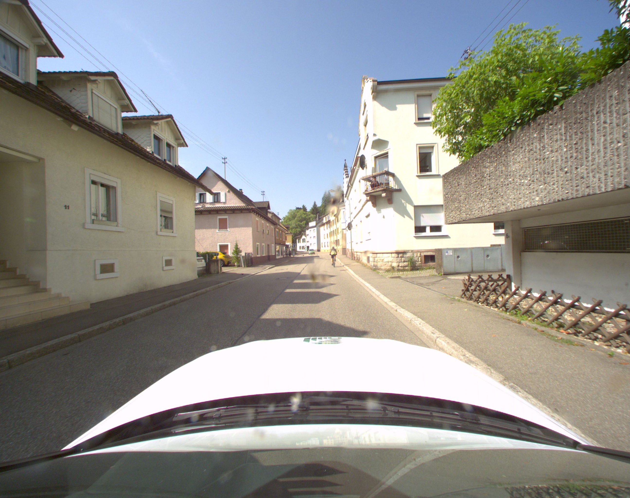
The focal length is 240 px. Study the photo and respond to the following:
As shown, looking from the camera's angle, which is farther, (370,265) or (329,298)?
(370,265)

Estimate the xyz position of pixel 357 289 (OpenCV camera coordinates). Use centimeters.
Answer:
(140, 153, 873)

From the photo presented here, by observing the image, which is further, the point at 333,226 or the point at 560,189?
the point at 333,226

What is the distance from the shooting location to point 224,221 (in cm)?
2375

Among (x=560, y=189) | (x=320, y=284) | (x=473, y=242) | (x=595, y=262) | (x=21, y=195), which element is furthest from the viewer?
(x=473, y=242)

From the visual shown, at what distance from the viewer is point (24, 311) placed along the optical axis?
5341mm

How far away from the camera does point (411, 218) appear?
1388 cm

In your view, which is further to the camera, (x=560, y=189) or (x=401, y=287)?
(x=401, y=287)

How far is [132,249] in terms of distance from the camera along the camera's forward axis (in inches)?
347

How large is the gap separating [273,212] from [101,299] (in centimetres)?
3122

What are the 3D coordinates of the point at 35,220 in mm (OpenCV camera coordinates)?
(-7428, -691, 6174)

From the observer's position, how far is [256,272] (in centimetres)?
1749

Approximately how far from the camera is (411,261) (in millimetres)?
13340

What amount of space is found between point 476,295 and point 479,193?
2.90 meters

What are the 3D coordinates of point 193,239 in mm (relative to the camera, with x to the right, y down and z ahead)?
(-6941, -414, 12986)

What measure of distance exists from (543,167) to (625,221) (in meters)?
2.03

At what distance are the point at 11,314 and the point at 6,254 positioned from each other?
2130mm

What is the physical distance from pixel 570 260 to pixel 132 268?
12.7 metres

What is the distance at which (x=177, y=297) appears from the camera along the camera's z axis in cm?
824

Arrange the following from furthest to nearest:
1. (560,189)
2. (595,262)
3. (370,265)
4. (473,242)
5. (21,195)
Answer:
(370,265), (473,242), (21,195), (595,262), (560,189)

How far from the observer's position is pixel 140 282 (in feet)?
30.0

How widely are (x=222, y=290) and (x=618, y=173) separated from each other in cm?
1093

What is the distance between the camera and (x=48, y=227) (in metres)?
6.17
